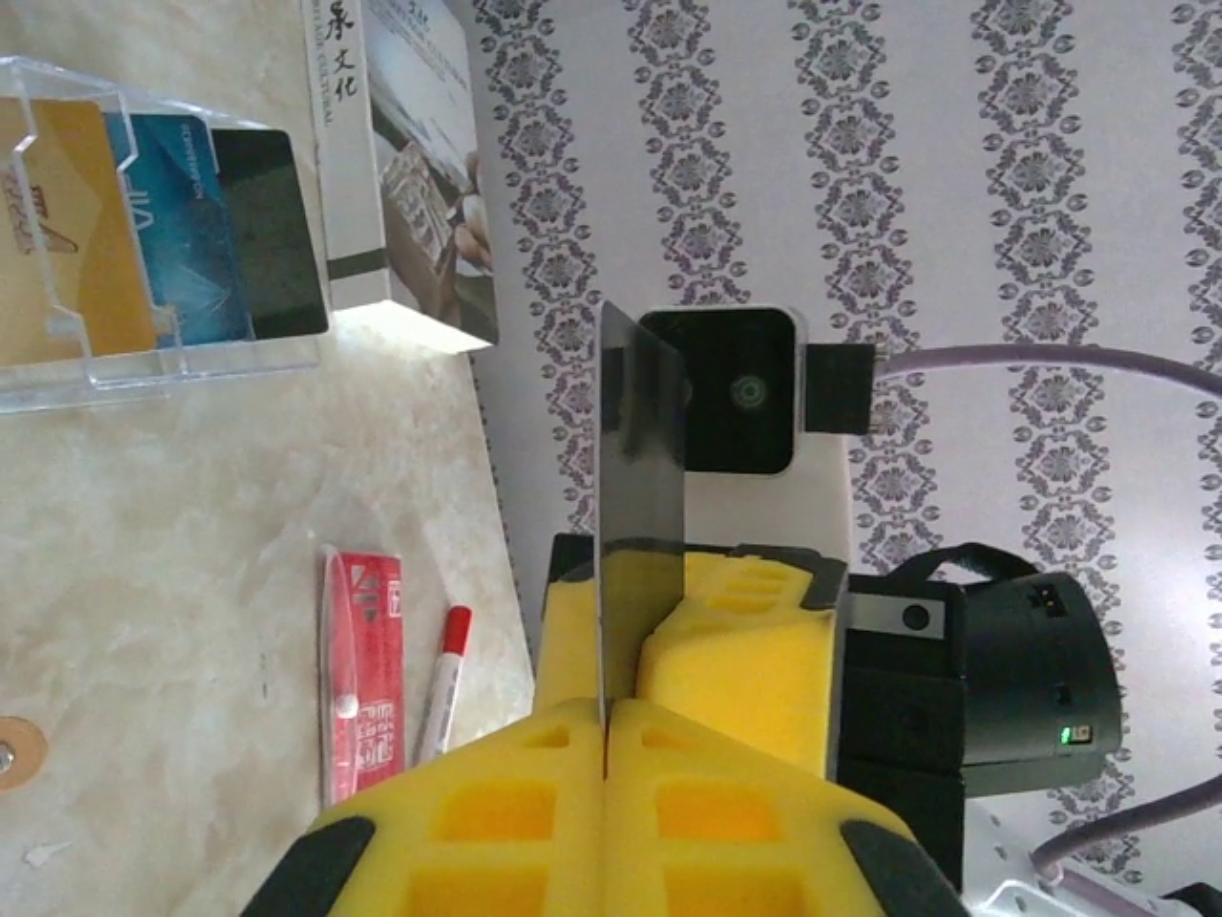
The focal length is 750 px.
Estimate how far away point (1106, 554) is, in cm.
61.4
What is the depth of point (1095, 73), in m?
0.563
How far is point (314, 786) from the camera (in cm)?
38.1
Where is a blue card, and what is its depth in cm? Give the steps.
Location: (176, 199)
Endpoints: (158, 115), (207, 343)
Apparent size = √((207 - 158)² + (343 - 115)²) = 233 px
Physical size ≈ 8.4 cm
Depth = focal length × physical size / apparent size = 750 × 8.4 / 233 = 27.0 cm
